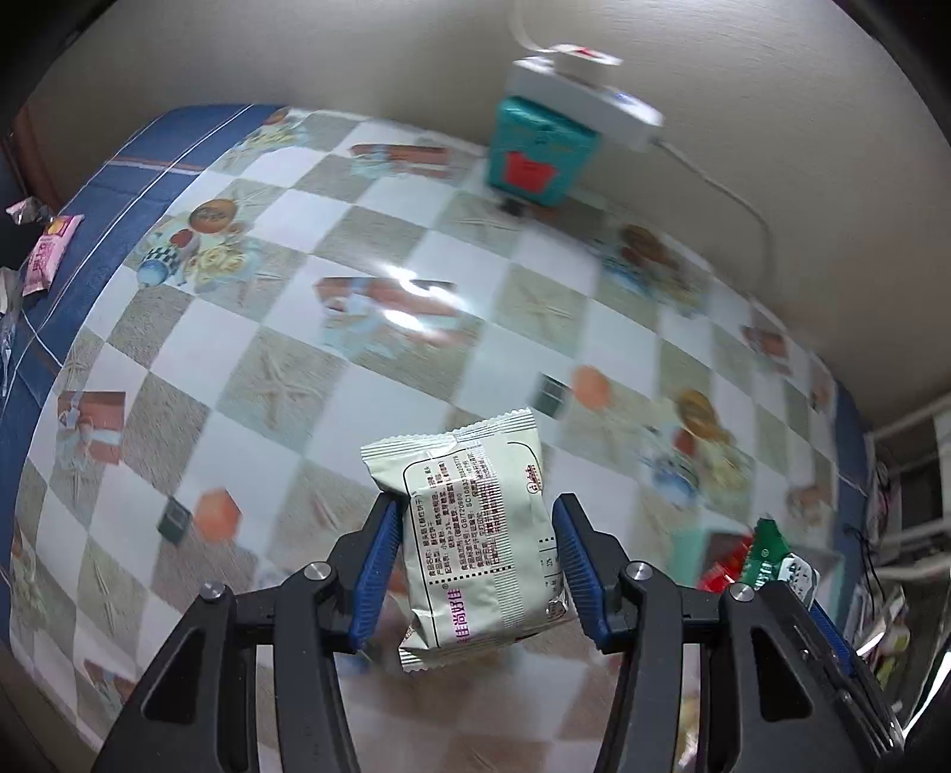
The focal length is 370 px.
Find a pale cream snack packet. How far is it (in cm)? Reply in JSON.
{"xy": [480, 551], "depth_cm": 10.9}
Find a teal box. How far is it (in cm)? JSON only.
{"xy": [539, 148], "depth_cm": 22.7}
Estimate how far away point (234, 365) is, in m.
0.187
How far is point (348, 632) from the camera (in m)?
0.063
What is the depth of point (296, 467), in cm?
18.0
